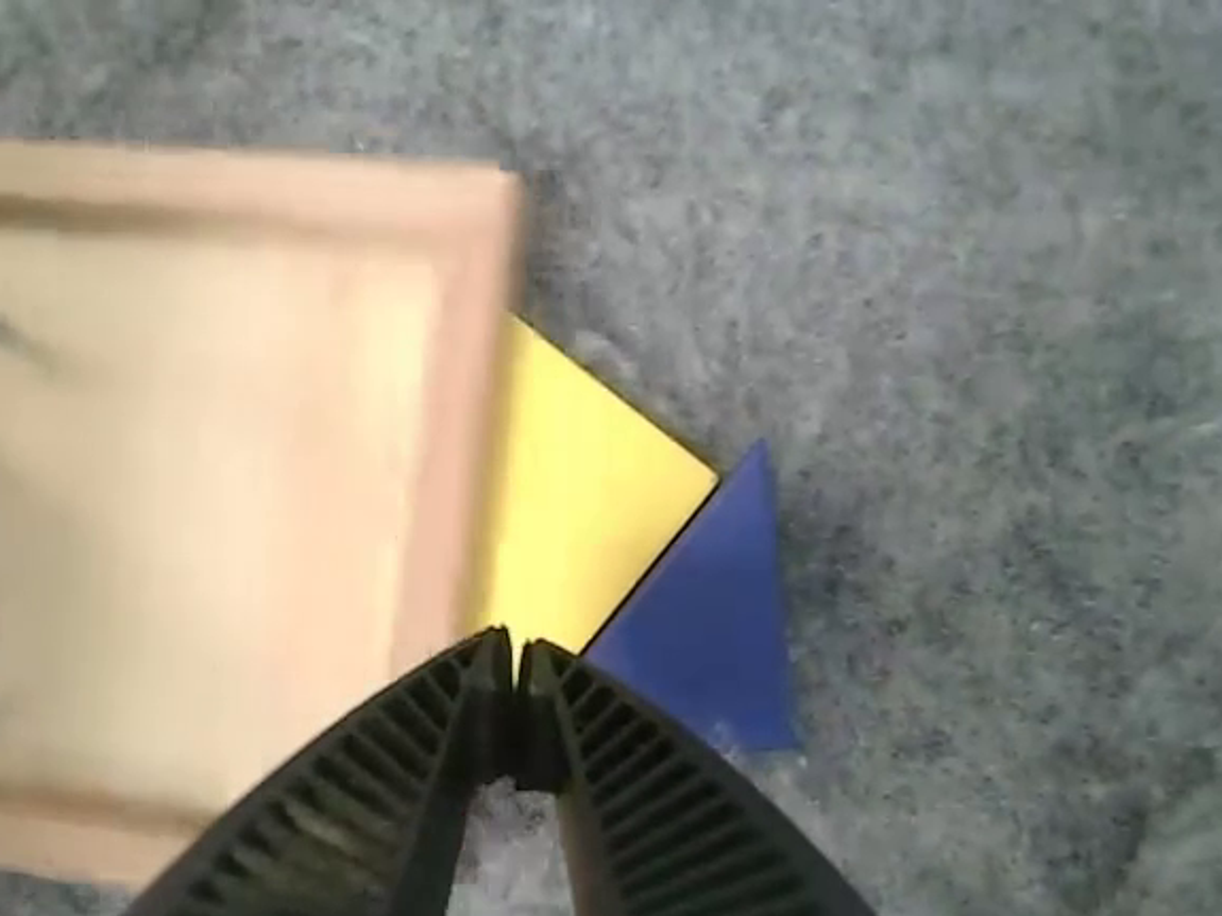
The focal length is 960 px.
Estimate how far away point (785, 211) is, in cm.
16.0
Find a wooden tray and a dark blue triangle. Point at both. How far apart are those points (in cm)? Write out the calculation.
Wooden tray: pixel (457, 426), depth ~ 16.2 cm
Dark blue triangle: pixel (717, 617), depth ~ 14.9 cm
Gap in the image plane ~ 5.2 cm
Depth gap = 16.2 - 14.9 = 1.3 cm
Distance = sqrt(gap in the image plane**2 + depth gap**2) = sqrt(5.2**2 + 1.3**2) = 5.4 cm
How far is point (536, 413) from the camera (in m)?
0.16
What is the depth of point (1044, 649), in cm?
15.3
